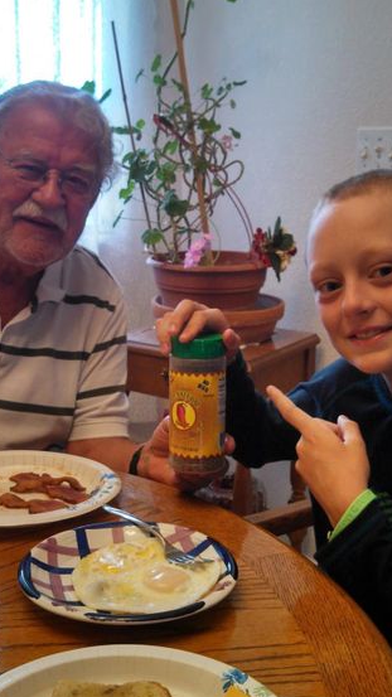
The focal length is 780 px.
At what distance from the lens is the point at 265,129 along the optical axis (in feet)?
7.31

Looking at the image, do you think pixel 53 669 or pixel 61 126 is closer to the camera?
pixel 53 669

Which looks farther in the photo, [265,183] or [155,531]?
[265,183]

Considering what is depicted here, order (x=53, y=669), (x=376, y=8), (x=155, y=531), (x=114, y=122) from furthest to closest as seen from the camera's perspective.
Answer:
1. (x=114, y=122)
2. (x=376, y=8)
3. (x=155, y=531)
4. (x=53, y=669)

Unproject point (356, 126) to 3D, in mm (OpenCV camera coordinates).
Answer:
(417, -579, 2037)

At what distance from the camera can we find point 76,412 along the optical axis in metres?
1.42

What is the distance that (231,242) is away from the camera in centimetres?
241

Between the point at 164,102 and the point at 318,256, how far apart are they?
1347 mm

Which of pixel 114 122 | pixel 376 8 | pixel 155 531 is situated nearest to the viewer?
pixel 155 531

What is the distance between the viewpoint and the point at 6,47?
195cm

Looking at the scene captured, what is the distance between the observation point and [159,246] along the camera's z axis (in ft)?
7.89

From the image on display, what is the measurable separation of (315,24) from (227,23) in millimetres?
322

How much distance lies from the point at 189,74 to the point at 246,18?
0.27 metres

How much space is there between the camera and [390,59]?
1.95m

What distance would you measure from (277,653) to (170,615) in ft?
0.33

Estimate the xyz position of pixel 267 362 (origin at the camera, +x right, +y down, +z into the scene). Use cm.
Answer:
(18, 3, 190)

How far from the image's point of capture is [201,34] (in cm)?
237

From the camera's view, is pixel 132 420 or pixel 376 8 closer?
pixel 376 8

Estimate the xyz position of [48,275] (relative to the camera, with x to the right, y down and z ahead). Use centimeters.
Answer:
(-27, -13, 143)

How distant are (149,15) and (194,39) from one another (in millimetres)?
157

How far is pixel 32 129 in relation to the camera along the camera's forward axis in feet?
4.25

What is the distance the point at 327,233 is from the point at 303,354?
109cm

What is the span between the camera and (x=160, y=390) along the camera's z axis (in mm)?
1932
